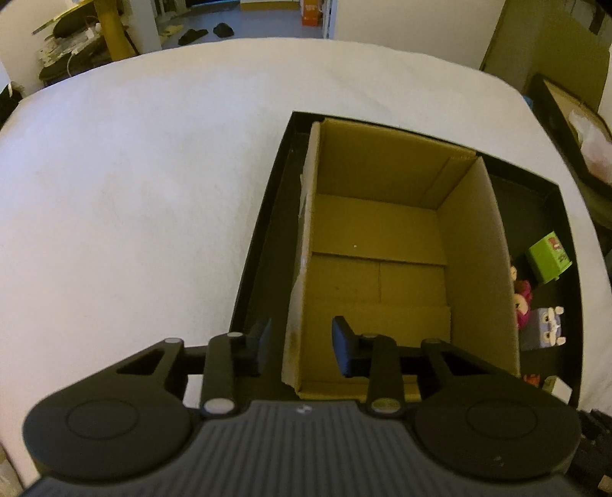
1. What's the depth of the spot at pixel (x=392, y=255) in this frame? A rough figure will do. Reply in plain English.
25 cm from the camera.
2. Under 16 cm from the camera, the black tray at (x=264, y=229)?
No
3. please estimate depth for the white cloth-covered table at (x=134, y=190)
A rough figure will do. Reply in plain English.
The camera is 30 cm from the white cloth-covered table at (x=134, y=190).
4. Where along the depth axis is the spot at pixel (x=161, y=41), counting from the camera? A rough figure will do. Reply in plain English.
The camera is 145 cm from the spot at pixel (x=161, y=41).
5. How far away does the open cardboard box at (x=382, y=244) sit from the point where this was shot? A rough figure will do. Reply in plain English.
Around 26 cm.
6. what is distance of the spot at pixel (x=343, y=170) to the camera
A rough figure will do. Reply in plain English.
Approximately 24 cm.
